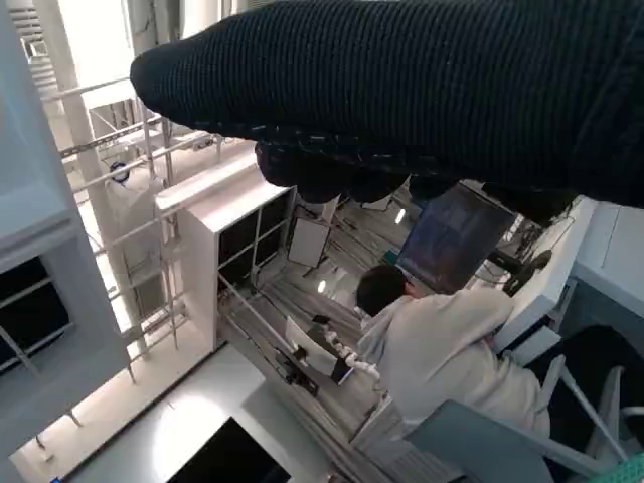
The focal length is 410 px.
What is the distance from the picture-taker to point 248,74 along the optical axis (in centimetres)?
7.1

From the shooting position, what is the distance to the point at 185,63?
0.077 metres

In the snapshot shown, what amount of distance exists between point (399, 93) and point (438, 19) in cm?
1.1

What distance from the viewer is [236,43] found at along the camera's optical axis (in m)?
0.071

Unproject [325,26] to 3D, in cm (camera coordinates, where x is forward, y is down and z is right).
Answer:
(6.3, -3.3, 0.1)

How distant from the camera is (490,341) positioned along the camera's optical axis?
108.0cm

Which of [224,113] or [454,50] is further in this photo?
[224,113]

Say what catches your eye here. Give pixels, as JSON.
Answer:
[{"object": "seated person", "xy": [442, 347]}]

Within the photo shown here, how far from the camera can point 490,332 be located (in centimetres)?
106.4

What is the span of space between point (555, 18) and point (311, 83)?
0.034m

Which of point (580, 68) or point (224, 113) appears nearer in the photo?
point (580, 68)

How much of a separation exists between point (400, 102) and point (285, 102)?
0.020 meters

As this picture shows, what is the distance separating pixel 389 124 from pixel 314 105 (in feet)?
0.043

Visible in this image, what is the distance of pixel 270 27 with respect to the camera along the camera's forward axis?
6.8cm

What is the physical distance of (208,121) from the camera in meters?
0.080

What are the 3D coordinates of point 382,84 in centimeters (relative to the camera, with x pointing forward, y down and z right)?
(6.1, -2.4, 0.9)

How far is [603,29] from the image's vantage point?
47 millimetres
